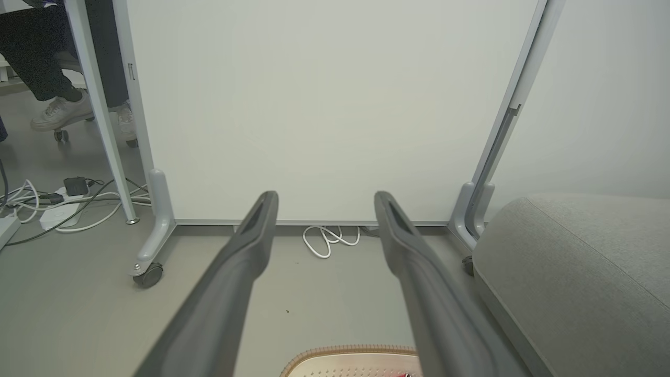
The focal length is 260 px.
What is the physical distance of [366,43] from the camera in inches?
24.13

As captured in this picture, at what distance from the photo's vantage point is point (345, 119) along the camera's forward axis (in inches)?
27.31

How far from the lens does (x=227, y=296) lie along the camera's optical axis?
0.211 ft

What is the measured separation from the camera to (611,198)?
1.852ft

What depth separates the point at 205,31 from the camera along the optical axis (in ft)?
1.83

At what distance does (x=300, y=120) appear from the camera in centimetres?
67.8

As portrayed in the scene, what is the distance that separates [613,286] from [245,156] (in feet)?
2.59

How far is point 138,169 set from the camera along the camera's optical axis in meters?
1.18

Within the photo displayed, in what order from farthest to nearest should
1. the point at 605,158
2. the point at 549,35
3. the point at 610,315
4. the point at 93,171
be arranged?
the point at 93,171, the point at 605,158, the point at 549,35, the point at 610,315

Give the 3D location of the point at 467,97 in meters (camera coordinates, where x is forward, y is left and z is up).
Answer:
(0.708, -0.370, 0.236)

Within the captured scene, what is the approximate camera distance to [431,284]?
64 mm

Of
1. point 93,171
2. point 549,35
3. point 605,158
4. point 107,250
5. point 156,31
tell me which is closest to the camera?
point 156,31

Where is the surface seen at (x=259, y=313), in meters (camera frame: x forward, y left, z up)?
(0.608, 0.183, -0.320)

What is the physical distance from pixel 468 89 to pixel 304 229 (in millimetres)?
674

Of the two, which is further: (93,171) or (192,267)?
(93,171)

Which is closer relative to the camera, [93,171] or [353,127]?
[353,127]

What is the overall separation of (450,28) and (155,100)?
29.42 inches

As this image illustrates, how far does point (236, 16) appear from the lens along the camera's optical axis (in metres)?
0.55

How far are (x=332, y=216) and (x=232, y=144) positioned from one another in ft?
1.23

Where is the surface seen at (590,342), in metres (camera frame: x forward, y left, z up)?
(0.372, -0.398, -0.253)

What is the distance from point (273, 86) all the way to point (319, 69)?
0.396 ft

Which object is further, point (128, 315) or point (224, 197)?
point (224, 197)

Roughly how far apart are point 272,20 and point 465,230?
33.73 inches
